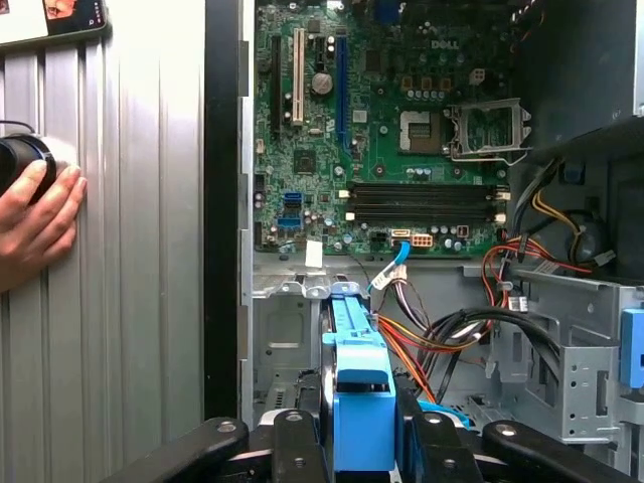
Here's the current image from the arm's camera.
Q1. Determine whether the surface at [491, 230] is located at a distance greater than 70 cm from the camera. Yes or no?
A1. no

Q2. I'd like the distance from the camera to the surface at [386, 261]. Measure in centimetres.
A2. 39.2 cm.

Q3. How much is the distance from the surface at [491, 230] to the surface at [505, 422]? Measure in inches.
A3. 12.2 in or so.

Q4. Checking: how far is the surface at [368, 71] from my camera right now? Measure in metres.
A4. Roughly 0.376 m.

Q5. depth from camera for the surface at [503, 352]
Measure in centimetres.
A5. 34.6 cm.

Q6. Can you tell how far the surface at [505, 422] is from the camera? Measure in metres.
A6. 0.105 m or so.

